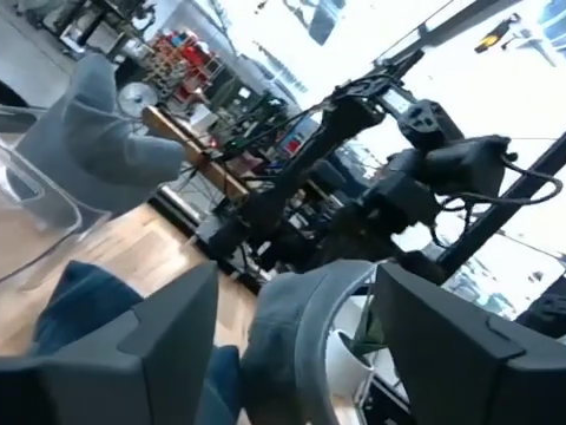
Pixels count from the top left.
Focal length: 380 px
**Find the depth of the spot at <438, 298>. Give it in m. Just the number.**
0.083

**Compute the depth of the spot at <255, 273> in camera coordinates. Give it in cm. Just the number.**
80.7

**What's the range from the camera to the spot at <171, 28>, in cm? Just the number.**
443.8

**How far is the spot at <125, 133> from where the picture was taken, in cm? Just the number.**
43.0

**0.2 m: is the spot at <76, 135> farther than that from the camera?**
yes

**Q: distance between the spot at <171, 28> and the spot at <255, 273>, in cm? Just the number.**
447.0

